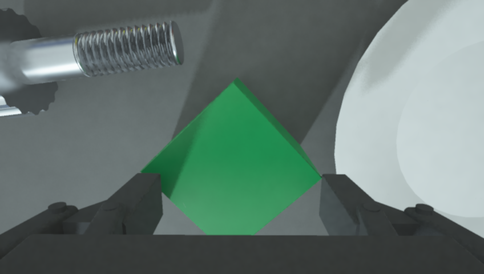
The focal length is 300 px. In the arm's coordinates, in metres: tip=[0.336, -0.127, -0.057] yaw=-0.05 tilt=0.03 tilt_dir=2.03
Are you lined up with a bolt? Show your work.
Bolt: pixel (73, 58)
Going straight down, the gripper lands at: (241, 194)
Offset right in the picture ≈ -0.072 m
Offset up in the picture ≈ 0.053 m
Picture right, in the arm's axes = (cos(yaw), sin(yaw)) = (cos(-0.05), sin(-0.05)) = (0.999, -0.050)
Picture up, in the arm's axes = (-sin(yaw), cos(yaw)) = (0.050, 0.999)
Move = offset right * picture right + offset up * picture up = -0.072 * (0.999, -0.050) + 0.053 * (0.050, 0.999) = (-0.069, 0.057) m
New position = tip + move = (0.336, -0.127) + (-0.069, 0.057) = (0.267, -0.070) m
Distance to move = sqrt((-0.069)^2 + 0.057^2) = 0.089 m
Lined up (within 0.02 m)? 0.089 >= 0.02, so no
